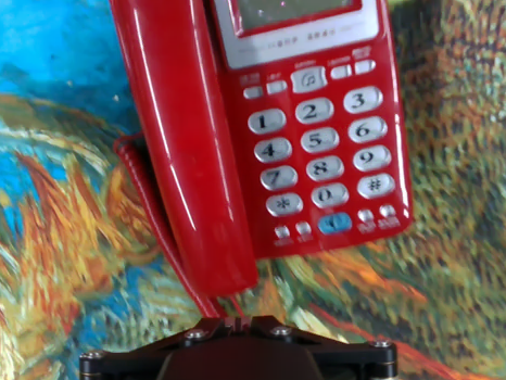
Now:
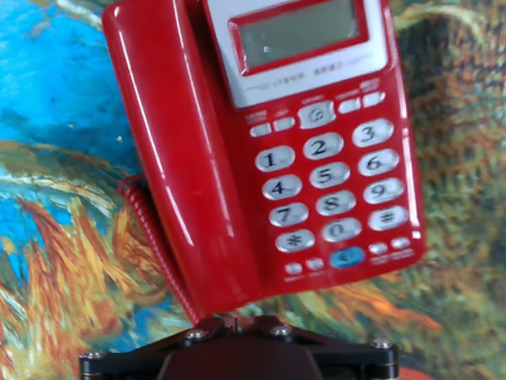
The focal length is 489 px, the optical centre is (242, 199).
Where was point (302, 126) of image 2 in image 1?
[294, 90]
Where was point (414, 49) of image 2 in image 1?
[407, 23]
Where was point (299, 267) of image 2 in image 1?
[287, 231]
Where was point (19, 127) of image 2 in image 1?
[18, 82]
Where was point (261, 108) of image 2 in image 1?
[254, 70]
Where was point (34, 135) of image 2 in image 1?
[33, 90]
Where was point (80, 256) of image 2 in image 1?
[74, 212]
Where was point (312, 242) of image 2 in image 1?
[300, 206]
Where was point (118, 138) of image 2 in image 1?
[115, 97]
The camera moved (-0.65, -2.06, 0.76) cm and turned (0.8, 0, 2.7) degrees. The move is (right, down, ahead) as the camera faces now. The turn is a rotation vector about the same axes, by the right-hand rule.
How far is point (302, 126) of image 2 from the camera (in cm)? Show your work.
Match in image 1: (294, 90)
Lens distortion: small
Without the rotation = (294, 90) rotated by (-0.8, 0, -2.7) degrees = (289, 95)
Parallax in y = 95 - 126 = -31 px
Pixels from centre = 95 - 199 = -104 px
Depth = (focal length × move down - pixels from centre × move ahead) / parallax = (489 × (-2.06) - (-104) × 0.76) / (-31) = (-1007.34 - (-79.04)) / (-31) = -928.3 / (-31) = 29.9 cm
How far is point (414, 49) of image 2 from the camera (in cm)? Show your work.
Match in image 1: (407, 23)
Lens distortion: small
Without the rotation = (407, 23) rotated by (-0.8, 0, -2.7) degrees = (398, 23)
Parallax in y = 23 - 49 = -26 px
Pixels from centre = 23 - 199 = -176 px
Depth = (focal length × move down - pixels from centre × move ahead) / parallax = (489 × (-2.06) - (-176) × 0.76) / (-26) = (-1007.34 - (-133.76)) / (-26) = -873.58 / (-26) = 33.6 cm
